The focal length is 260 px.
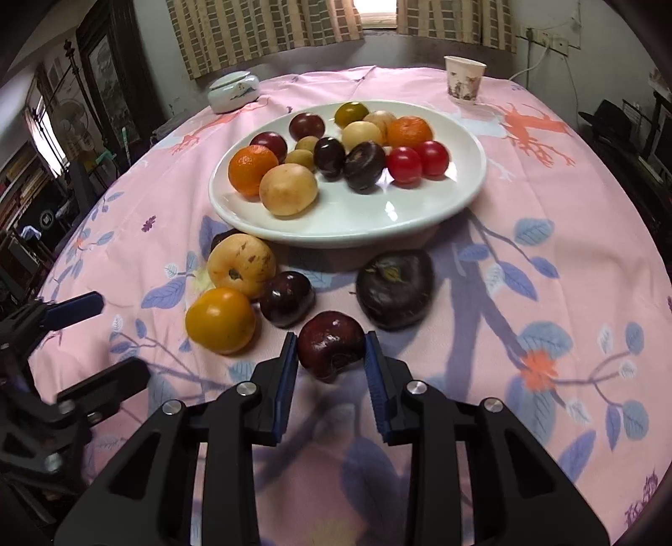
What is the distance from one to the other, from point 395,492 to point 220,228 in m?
0.23

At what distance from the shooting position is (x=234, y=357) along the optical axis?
5.58 inches

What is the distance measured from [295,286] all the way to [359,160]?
0.12 metres

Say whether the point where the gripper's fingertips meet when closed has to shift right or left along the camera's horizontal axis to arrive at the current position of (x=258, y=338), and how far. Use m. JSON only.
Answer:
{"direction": "left", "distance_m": 0.046}

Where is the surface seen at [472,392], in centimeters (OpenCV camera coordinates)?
(7.2, 6.1, 10.9)

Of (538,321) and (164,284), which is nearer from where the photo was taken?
(538,321)

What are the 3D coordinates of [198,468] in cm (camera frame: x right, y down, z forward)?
(-7.2, 10.5, 9.5)

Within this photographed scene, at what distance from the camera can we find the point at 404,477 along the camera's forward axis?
0.299 feet

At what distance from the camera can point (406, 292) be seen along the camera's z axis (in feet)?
0.42

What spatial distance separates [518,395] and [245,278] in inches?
6.66

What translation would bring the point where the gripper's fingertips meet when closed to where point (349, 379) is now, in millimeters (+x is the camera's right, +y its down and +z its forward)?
(7, 18, -3)

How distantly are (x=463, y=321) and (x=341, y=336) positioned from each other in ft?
0.25

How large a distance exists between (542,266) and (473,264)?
0.06 m

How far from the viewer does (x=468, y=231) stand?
17.1 cm

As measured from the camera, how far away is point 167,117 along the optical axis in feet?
4.03

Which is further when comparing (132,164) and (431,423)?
(132,164)

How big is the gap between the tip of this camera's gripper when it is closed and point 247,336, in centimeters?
4.8

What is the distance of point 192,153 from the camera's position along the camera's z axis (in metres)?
0.36

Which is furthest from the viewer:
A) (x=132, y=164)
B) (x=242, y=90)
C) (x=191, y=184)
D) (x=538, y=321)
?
(x=132, y=164)

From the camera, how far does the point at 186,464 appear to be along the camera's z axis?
0.05 meters

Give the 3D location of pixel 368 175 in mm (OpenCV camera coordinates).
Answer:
(28, -77, 188)

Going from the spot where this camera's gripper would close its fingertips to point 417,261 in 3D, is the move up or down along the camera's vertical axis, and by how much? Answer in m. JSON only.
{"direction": "up", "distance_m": 0.044}

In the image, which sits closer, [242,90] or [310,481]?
[310,481]

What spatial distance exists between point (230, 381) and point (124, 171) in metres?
2.01

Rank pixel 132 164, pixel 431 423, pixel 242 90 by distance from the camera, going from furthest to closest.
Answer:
pixel 132 164, pixel 242 90, pixel 431 423

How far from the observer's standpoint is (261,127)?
0.27 meters

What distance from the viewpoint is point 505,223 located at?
0.17 metres
